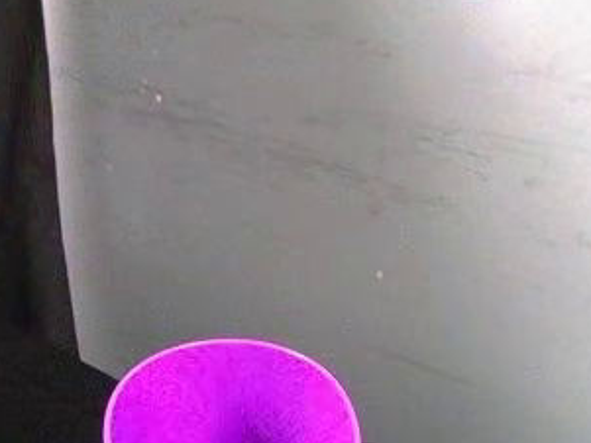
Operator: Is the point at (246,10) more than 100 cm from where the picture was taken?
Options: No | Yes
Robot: No
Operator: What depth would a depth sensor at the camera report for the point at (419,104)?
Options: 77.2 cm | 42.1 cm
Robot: 77.2 cm
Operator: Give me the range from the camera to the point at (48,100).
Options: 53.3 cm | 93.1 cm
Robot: 93.1 cm
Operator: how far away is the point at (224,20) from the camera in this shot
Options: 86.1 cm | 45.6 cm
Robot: 86.1 cm
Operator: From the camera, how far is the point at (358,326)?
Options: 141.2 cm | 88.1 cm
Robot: 88.1 cm
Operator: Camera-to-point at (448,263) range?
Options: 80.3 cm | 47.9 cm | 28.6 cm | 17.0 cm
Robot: 80.3 cm
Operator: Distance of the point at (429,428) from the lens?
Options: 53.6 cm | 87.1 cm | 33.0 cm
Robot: 87.1 cm
